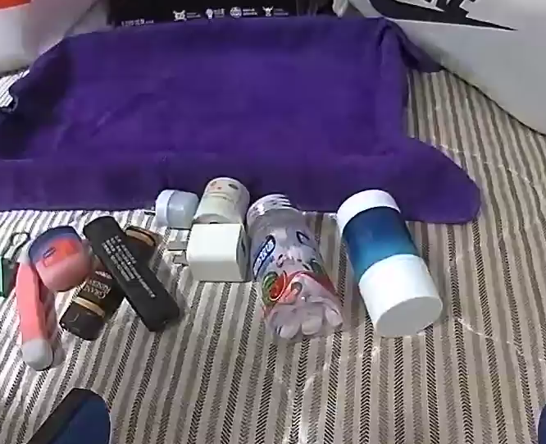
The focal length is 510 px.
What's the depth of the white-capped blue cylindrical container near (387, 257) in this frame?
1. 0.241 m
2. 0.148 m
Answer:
1.
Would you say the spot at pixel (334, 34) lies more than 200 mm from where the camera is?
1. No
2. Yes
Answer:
2.
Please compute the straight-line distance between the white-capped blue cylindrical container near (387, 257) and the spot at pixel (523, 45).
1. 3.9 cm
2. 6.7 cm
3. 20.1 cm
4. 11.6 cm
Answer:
3.
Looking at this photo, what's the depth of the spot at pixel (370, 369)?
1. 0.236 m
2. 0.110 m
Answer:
1.
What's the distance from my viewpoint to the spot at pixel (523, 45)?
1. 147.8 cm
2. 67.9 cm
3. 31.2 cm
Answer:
3.
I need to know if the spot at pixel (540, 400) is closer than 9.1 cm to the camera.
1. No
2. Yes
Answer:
1.
